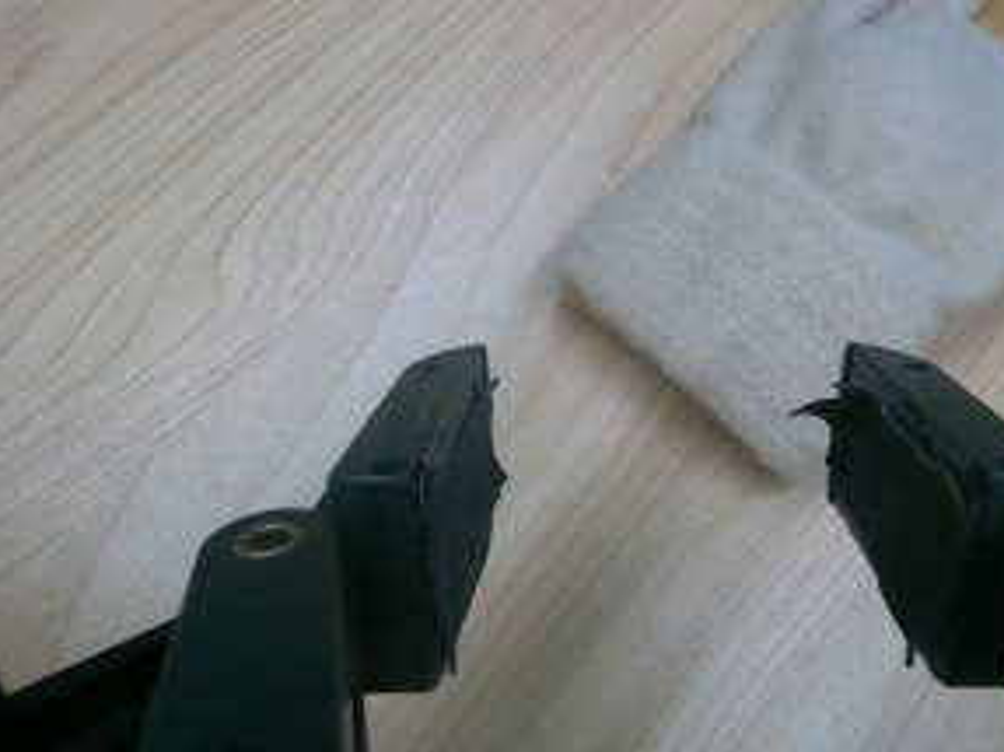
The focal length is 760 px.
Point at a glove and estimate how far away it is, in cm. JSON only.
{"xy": [890, 152], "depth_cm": 16.7}
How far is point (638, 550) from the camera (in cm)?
15.4
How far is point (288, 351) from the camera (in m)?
0.16
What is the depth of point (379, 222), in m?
0.17
